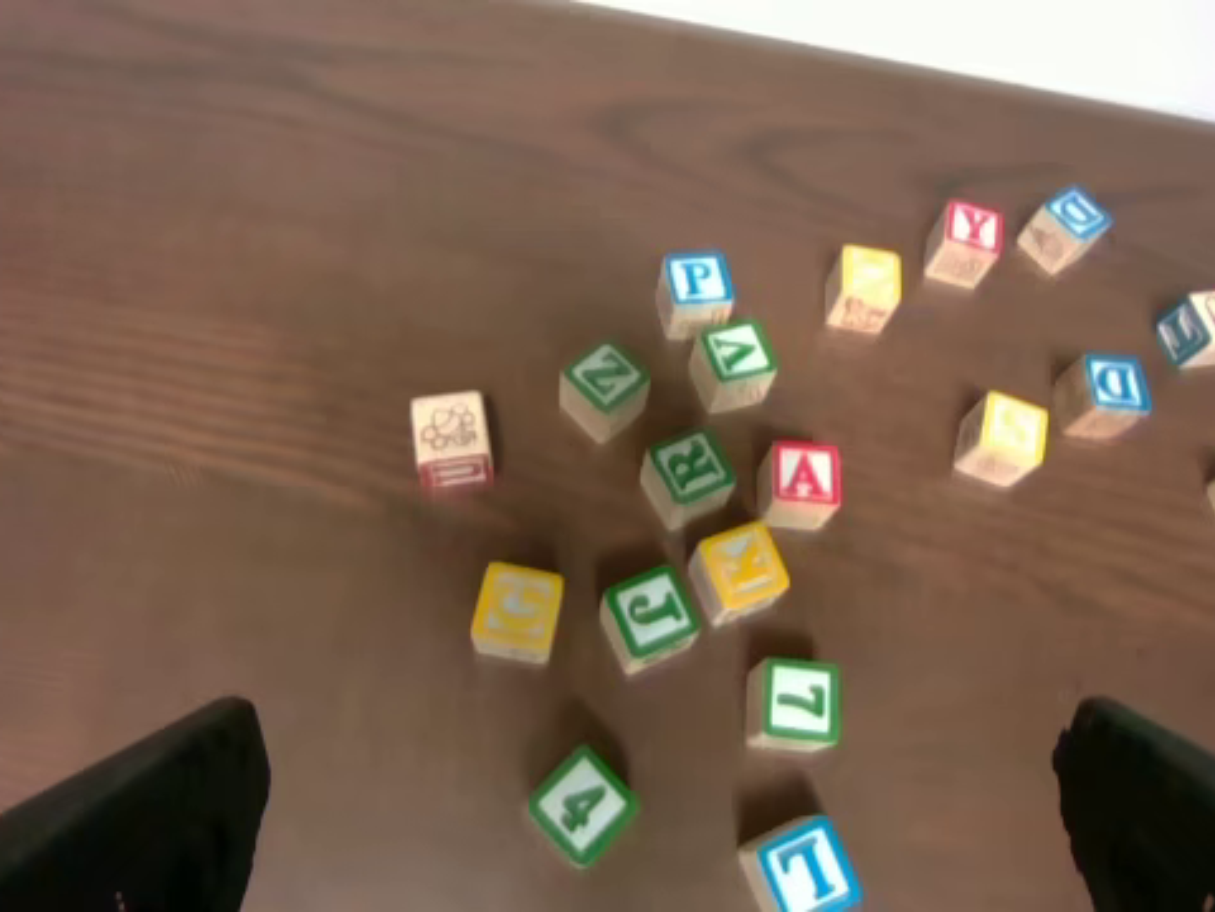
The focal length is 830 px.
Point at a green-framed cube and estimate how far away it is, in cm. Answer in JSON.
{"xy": [603, 378], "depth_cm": 36.5}
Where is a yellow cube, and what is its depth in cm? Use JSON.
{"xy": [737, 568], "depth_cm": 33.5}
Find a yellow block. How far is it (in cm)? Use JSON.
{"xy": [1013, 419], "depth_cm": 38.2}
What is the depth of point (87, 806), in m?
0.07
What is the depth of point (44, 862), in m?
0.07
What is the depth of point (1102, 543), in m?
0.39
